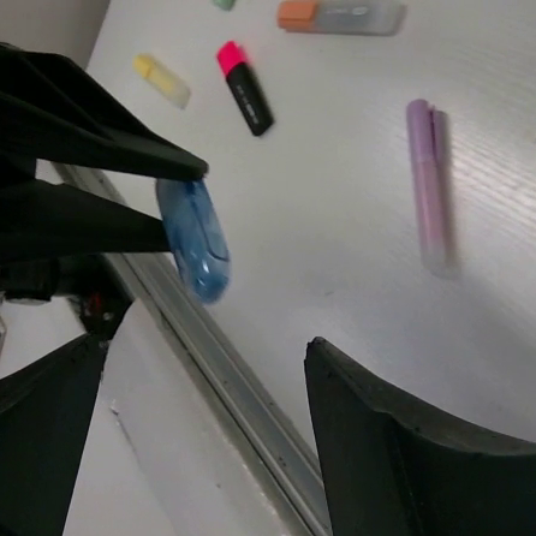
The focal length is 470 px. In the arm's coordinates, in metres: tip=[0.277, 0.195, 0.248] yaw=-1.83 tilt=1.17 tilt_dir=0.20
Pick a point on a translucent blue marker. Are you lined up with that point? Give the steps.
Translucent blue marker: at (191, 225)
Spot straight below the gripper: (466, 340)
Error right in the picture ≈ -0.014 m
Error up in the picture ≈ 0.043 m
Picture right, in the arm's axes = (cos(yaw), sin(yaw)) = (cos(-1.83), sin(-1.83)) = (-0.256, -0.967)
Picture up, in the arm's axes = (-sin(yaw), cos(yaw)) = (0.967, -0.256)
Move = error right × picture right + error up × picture up = -0.014 × (-0.256, -0.967) + 0.043 × (0.967, -0.256) = (0.045, 0.003) m
New position = tip + move = (0.277, 0.195) + (0.045, 0.003) = (0.322, 0.198) m
Length of the move = √(0.045² + 0.003²) = 0.045 m
Lined up (within 0.02 m)? 0.045 ≥ 0.02, so no
